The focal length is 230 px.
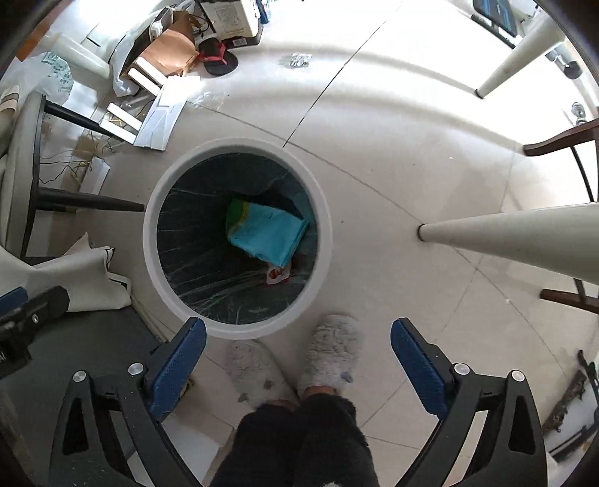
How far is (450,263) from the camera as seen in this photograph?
484 mm

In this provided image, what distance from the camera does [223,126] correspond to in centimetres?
51.9

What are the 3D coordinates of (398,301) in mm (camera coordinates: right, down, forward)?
(240, 112, 502)

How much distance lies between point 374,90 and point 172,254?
1.996 ft

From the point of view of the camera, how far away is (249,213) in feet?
1.32

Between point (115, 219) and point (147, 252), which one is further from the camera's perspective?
point (115, 219)

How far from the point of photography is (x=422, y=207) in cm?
48.6

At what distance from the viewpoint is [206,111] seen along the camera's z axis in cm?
52.0

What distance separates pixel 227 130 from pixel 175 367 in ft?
1.94

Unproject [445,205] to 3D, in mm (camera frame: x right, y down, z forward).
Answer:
(368, -121, 479)

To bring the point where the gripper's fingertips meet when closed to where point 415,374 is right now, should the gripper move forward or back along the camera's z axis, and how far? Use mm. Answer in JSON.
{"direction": "back", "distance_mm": 51}

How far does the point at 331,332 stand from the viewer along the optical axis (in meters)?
0.48

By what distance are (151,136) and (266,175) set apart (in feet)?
1.58

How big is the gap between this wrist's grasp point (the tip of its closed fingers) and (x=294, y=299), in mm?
155

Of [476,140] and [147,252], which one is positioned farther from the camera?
[476,140]

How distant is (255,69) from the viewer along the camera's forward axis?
1.642 ft

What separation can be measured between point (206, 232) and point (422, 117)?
596 millimetres

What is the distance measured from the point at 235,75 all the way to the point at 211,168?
45.6 cm

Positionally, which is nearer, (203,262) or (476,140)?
(203,262)

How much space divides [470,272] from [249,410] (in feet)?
2.37

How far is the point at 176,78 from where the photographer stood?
497 mm

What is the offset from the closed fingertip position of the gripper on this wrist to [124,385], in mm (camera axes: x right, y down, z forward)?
(-58, 7, -79)

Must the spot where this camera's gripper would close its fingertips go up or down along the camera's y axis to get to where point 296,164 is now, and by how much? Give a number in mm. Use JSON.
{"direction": "up", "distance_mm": 137}

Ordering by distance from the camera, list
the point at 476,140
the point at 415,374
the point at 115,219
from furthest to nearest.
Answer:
the point at 115,219, the point at 476,140, the point at 415,374

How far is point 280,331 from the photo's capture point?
531 mm

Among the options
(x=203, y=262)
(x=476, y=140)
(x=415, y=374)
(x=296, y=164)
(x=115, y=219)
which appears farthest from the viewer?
(x=115, y=219)

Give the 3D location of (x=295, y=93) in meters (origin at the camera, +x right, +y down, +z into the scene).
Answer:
(-0.004, -0.418, 0.497)
